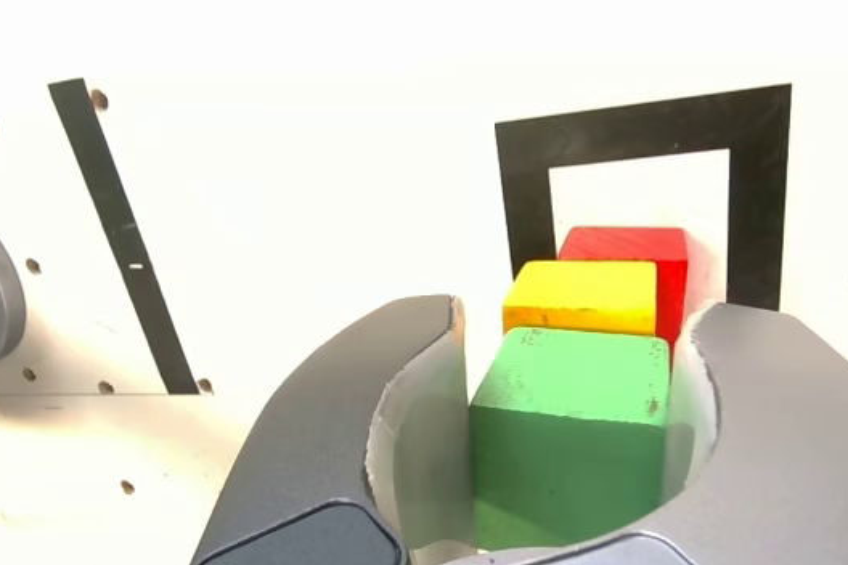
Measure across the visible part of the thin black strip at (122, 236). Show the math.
Real span ~ 14.8 cm
Endpoints: (65, 82), (180, 392)
Apparent span = sqrt((180 - 65)**2 + (392 - 82)**2) = 331 px
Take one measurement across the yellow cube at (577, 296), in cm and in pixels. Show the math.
Real span ~ 3.9 cm
Endpoints: (508, 295), (656, 298)
Apparent span = sqrt((656 - 508)**2 + (298 - 295)**2) = 148 px
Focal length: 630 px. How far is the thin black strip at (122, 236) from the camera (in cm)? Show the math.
Depth = focal length * real span / apparent span = 630 * 14.8 / 331 = 28.2 cm
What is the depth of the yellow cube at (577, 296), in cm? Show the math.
Depth = focal length * real span / apparent span = 630 * 3.9 / 148 = 16.6 cm
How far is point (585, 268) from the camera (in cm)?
18.6
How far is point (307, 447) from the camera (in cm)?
8.3
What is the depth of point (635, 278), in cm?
17.6
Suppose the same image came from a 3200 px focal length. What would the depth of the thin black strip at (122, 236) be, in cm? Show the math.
Depth = focal length * real span / apparent span = 3200 * 14.8 / 331 = 143.1 cm
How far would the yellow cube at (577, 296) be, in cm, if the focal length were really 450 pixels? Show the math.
Depth = focal length * real span / apparent span = 450 * 3.9 / 148 = 11.9 cm
